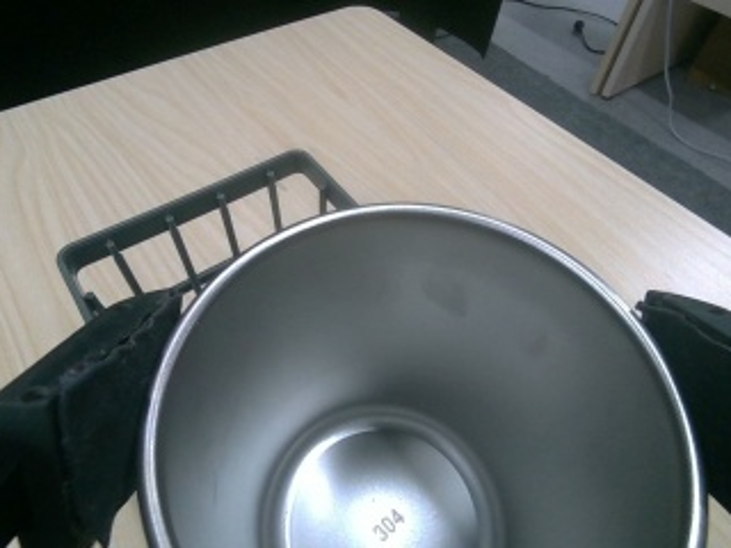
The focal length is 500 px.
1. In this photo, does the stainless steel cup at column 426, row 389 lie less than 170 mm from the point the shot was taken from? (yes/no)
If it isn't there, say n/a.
Yes.
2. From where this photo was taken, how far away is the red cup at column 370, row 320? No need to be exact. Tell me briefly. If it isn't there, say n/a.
n/a
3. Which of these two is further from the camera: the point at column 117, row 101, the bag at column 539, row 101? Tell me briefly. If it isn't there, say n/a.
n/a
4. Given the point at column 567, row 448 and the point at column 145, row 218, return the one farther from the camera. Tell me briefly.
The point at column 145, row 218 is further away.
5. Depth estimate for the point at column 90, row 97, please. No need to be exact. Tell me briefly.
Looks like 377 mm.
